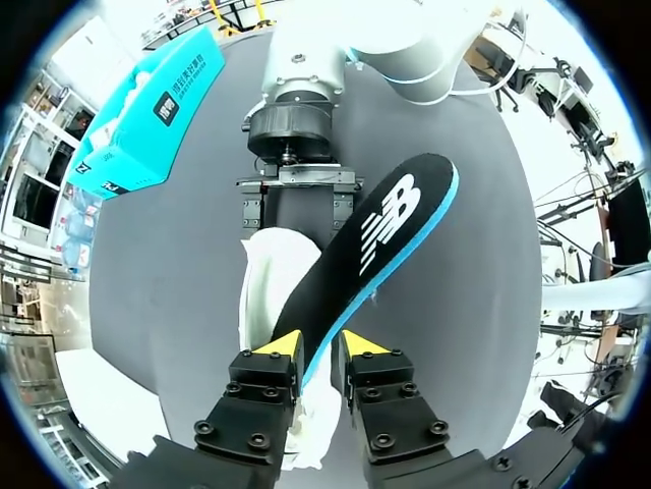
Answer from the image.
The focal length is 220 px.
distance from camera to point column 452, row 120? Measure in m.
0.287

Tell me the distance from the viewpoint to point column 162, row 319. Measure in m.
0.260

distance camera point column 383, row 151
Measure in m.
0.281

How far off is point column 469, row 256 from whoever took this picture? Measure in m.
0.244

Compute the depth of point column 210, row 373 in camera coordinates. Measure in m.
0.241

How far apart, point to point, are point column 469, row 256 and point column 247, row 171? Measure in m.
0.339

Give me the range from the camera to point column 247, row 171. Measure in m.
0.291

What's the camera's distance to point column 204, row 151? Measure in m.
0.309

